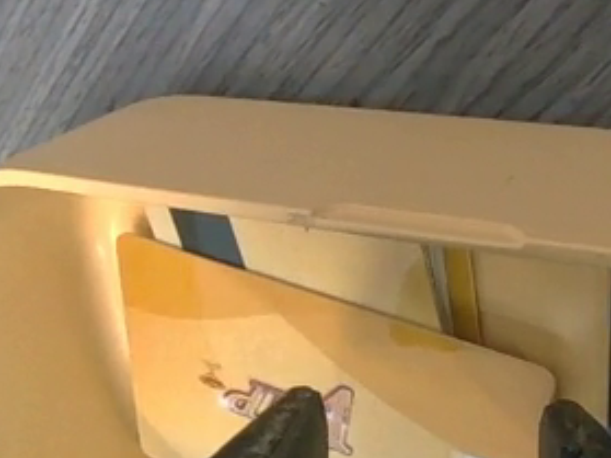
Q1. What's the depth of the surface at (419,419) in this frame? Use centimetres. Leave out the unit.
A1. 15.9

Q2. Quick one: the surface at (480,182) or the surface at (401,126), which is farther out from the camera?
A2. surface at (401,126)

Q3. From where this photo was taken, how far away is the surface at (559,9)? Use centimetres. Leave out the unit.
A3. 12.8

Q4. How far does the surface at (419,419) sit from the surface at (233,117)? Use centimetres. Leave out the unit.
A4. 5.9

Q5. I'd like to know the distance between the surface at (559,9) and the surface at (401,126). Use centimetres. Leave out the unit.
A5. 2.7

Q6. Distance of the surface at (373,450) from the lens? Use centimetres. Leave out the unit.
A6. 16.7

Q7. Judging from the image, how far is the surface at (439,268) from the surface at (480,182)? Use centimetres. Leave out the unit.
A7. 3.7

